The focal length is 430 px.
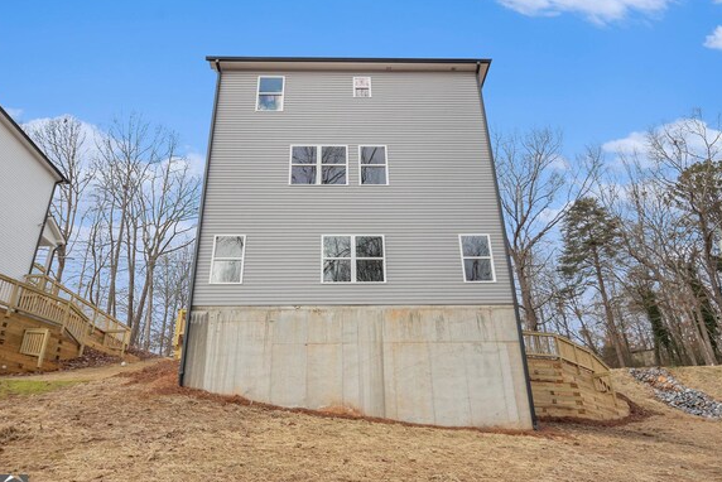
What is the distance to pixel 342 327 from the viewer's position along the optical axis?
1110 centimetres

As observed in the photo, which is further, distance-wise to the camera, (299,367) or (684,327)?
(684,327)

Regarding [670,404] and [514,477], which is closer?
[514,477]

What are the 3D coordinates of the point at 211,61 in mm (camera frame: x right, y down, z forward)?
(-4887, -5872, 13824)

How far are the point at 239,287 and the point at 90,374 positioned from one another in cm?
649

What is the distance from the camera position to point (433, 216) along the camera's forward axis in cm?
1241

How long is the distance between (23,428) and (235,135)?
889 centimetres

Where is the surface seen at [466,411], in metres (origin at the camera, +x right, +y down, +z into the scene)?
(2.56, 4.17, 10.68)

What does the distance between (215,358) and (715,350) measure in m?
32.4

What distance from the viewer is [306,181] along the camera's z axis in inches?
498

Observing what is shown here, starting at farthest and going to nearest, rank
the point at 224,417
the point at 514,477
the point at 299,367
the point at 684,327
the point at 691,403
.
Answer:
the point at 684,327 > the point at 691,403 > the point at 299,367 > the point at 224,417 > the point at 514,477

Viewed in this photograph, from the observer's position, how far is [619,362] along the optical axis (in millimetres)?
32468

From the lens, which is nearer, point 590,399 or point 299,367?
point 299,367

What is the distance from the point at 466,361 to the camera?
11.1 metres

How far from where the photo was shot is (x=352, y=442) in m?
8.07

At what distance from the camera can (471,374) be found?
11.0m

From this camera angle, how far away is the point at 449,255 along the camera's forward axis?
12.0 metres

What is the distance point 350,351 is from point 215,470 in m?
5.40

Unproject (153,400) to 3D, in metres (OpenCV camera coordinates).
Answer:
(-4.49, 3.44, 9.28)

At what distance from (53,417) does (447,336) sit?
8531 mm

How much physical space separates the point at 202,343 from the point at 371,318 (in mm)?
4328

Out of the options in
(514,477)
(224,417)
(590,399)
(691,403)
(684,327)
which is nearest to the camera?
(514,477)

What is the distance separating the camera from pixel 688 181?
2461 centimetres
